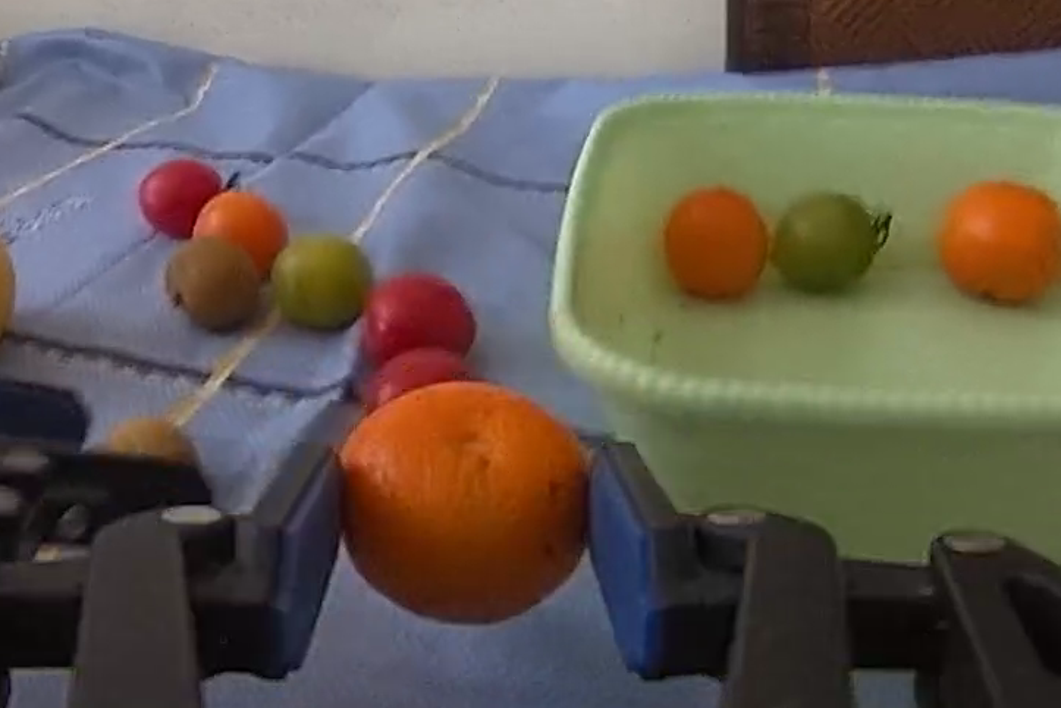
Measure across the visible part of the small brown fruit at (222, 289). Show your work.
Actual span ≈ 2.9 cm
Endpoints: (181, 248), (250, 317)
Span in pixels = √((250 - 181)² + (317 - 248)²) = 98 px
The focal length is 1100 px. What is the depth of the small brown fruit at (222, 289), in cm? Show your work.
Distance from the camera = focal length × actual span / span in pixels = 1100 × 2.9 / 98 = 32.6 cm
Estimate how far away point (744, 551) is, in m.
0.10
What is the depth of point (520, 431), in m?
0.13
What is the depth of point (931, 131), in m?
0.32
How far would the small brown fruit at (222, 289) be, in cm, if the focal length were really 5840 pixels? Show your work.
Distance from the camera = focal length × actual span / span in pixels = 5840 × 2.9 / 98 = 172.8 cm
